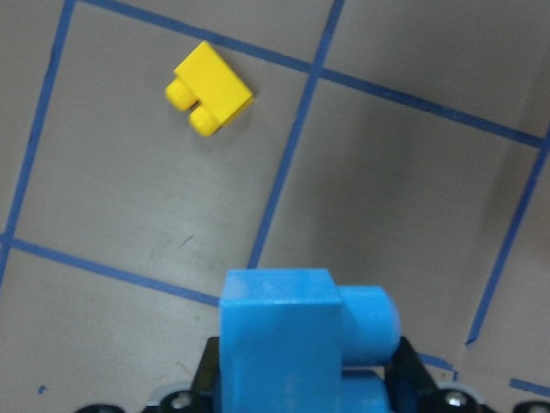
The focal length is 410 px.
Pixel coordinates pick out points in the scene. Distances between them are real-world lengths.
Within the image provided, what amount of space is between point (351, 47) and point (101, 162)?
0.263 meters

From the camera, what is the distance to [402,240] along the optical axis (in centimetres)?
40.2

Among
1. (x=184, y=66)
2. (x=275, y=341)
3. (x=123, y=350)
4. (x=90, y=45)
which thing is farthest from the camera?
(x=123, y=350)

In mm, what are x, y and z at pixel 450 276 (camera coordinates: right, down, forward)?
(177, 71, 406)

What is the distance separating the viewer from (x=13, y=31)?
381 mm

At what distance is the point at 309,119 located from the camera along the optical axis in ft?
1.281

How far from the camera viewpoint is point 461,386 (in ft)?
1.370

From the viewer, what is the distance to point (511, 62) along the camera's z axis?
1.262ft

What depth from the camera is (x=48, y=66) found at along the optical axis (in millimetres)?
384

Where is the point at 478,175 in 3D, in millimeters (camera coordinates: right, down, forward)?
(200, -30, 396)

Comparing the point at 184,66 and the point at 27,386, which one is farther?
the point at 27,386

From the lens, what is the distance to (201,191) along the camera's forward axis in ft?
1.302

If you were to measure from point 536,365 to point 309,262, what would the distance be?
0.261 m

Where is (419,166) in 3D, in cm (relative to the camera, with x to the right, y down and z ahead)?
(14.1, -3.9, 39.5)

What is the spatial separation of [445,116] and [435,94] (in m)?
0.024

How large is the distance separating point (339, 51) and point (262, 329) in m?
0.328

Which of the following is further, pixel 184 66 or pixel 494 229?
pixel 494 229

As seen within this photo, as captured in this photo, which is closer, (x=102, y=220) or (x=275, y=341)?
(x=275, y=341)

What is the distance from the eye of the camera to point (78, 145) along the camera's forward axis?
0.392 m

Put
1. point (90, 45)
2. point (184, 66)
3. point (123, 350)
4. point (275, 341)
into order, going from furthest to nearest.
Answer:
point (123, 350) → point (90, 45) → point (184, 66) → point (275, 341)

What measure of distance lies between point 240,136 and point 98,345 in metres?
0.254

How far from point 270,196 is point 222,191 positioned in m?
0.047

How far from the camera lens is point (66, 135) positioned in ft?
1.283
